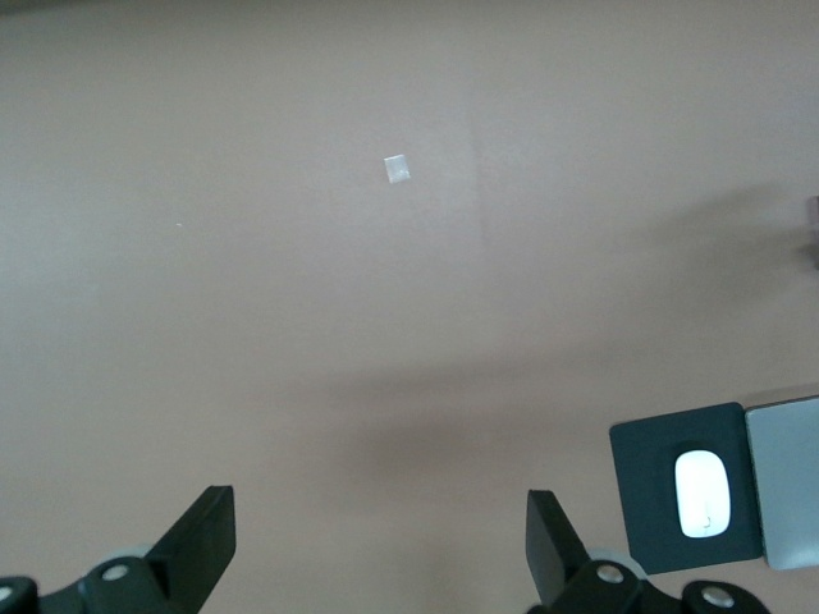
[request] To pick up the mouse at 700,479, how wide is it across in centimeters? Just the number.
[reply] 5.9
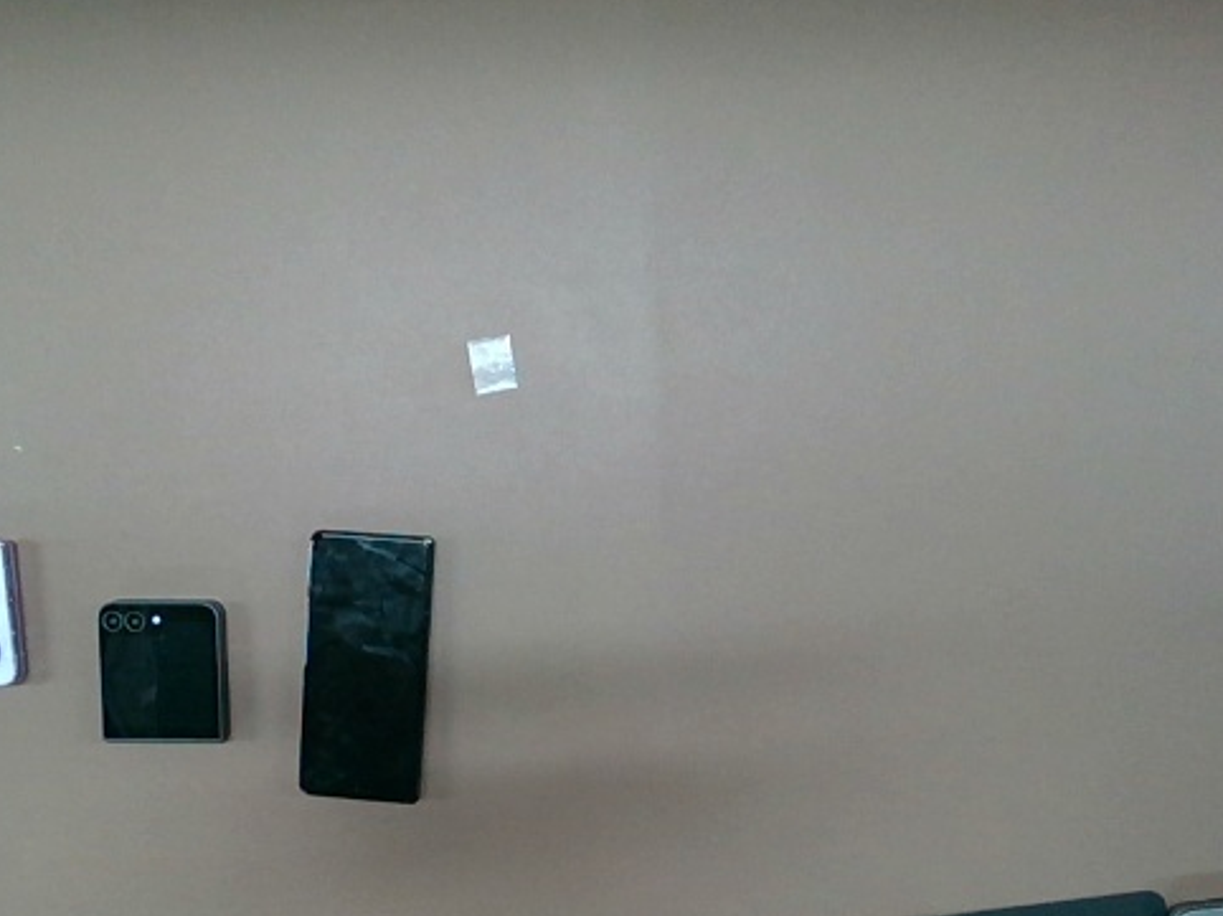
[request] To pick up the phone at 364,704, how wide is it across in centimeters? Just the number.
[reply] 7.0
